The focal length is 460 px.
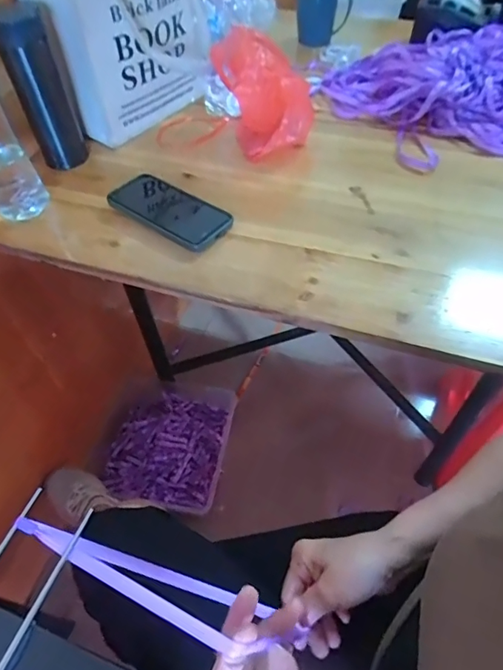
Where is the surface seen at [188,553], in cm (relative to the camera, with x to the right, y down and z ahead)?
(-6.8, 23.4, 48.7)

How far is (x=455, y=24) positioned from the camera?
0.87m

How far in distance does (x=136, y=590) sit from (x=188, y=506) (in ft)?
2.38

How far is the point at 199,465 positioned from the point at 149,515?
21.14 inches

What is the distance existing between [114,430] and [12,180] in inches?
26.52

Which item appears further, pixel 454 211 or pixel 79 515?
pixel 79 515

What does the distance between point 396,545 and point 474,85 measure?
2.190ft

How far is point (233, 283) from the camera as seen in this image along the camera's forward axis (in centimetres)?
53.1

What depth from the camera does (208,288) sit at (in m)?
0.53

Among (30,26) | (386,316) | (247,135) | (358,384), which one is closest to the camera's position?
(386,316)

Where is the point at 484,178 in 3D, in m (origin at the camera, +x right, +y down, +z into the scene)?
(0.324, -0.218, 0.634)

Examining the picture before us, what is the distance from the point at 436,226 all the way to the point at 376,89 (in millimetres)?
323

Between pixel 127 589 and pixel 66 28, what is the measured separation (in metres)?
0.68

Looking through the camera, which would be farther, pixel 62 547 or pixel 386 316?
pixel 386 316

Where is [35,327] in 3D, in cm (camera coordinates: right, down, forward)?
(-38.3, -1.3, 80.9)

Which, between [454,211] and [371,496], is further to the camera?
[371,496]

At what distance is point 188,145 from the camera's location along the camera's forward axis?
713 mm

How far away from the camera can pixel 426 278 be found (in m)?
0.52

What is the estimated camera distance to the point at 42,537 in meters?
0.34

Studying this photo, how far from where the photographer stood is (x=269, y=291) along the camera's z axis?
0.52 meters

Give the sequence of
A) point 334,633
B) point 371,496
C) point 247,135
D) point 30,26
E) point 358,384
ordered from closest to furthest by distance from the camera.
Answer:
1. point 334,633
2. point 30,26
3. point 247,135
4. point 371,496
5. point 358,384

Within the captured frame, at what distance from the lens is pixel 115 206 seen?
609 mm

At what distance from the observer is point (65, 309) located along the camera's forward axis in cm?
84.6
